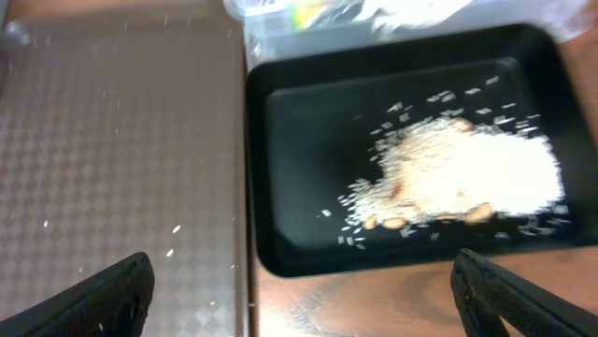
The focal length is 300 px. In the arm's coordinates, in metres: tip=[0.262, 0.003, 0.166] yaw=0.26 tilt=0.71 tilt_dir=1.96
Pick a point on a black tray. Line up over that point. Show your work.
Black tray: at (320, 97)
Spot straight below the gripper: (318, 261)
Offset right in the picture ≈ 0.004 m
Offset up in the picture ≈ 0.155 m
Picture right, in the arm's axes = (cos(yaw), sin(yaw)) = (cos(0.26), sin(0.26)) = (0.966, 0.257)
Picture up, in the arm's axes = (-sin(yaw), cos(yaw)) = (-0.257, 0.966)
Move = offset right × picture right + offset up × picture up = 0.004 × (0.966, 0.257) + 0.155 × (-0.257, 0.966) = (-0.036, 0.151) m
New position = tip + move = (0.262, 0.003) + (-0.036, 0.151) = (0.226, 0.154) m
Length of the move = √((-0.036)² + 0.151²) = 0.155 m
Already lined up (within 0.02 m)? 0.155 ≥ 0.02, so no
